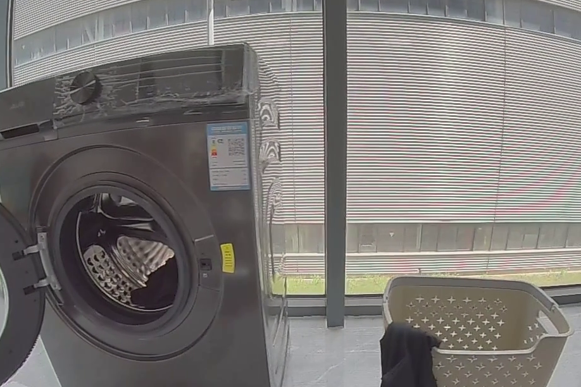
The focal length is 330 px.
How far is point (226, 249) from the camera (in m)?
0.562
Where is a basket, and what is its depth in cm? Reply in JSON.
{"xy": [502, 334], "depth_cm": 76.9}
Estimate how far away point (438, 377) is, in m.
0.564
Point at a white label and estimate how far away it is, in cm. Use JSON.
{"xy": [227, 138], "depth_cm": 50.4}
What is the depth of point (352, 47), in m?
1.012
